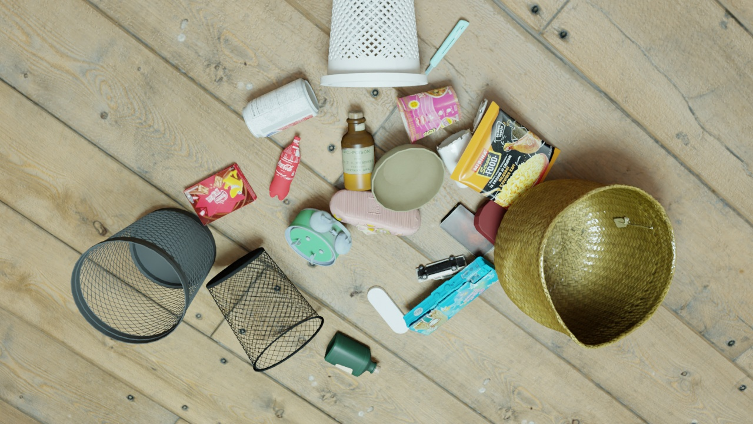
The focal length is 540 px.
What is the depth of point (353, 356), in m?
1.236
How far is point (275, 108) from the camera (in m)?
1.029
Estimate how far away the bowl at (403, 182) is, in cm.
108.3
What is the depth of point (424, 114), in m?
1.006
